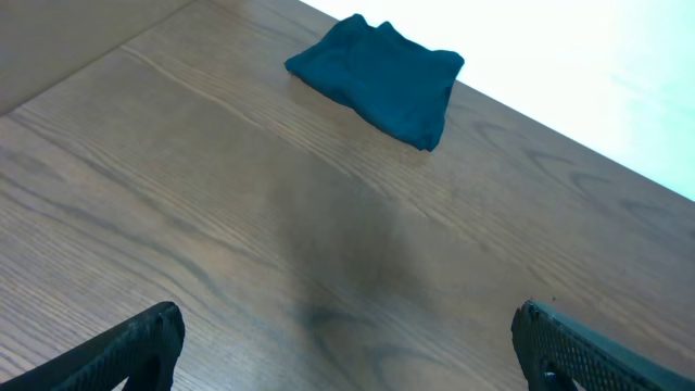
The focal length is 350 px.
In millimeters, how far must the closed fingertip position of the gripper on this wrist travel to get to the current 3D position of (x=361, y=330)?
367

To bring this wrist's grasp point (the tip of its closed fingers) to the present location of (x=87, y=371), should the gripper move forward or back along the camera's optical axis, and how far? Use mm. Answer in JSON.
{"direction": "back", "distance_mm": 34}

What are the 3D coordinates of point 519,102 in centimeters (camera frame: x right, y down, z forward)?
(34.4, -18.9, 71.2)

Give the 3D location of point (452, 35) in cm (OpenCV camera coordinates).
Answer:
(19.8, -31.0, 67.8)

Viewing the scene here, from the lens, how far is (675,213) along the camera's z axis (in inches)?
26.07

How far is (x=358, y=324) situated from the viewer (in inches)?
17.37

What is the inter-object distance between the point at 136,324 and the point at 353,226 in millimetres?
436

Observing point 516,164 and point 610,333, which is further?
point 516,164

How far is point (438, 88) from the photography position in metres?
0.640

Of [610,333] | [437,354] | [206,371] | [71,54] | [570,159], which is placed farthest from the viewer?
[570,159]

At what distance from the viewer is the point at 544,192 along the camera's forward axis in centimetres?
62.1

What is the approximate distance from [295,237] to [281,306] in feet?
0.312

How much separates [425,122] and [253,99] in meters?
0.291

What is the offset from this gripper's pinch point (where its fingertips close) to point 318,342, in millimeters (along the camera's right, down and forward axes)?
(-36, 142, 325)

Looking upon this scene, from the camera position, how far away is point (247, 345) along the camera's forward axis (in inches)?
15.86

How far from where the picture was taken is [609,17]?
0.551 metres

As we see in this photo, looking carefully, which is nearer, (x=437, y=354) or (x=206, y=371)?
(x=206, y=371)

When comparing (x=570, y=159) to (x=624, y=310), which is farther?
(x=570, y=159)

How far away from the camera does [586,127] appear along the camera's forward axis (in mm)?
687

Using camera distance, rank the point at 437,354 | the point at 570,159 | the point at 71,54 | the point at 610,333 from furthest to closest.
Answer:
the point at 570,159 → the point at 71,54 → the point at 610,333 → the point at 437,354

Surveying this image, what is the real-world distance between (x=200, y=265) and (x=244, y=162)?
0.545ft

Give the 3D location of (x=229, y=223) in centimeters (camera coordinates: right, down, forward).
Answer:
(-16.2, 3.7, 47.4)

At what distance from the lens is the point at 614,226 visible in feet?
2.014

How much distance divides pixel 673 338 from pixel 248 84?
2.560 feet

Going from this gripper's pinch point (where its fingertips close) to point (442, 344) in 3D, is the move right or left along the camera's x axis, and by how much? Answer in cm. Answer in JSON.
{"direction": "right", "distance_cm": 11.9}

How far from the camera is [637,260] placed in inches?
23.08

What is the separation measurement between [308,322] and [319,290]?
0.135ft
